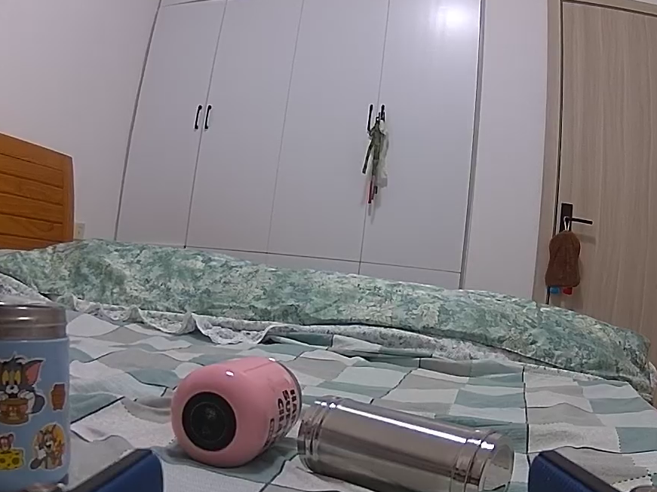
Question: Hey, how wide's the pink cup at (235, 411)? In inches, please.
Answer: Somewhere near 3.2 in.

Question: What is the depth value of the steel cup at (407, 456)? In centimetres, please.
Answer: I'd say 37.0 cm.

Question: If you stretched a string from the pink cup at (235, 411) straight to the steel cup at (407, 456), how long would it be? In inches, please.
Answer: About 5.2 in apart.

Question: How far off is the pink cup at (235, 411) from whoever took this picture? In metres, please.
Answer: Approximately 0.407 m.

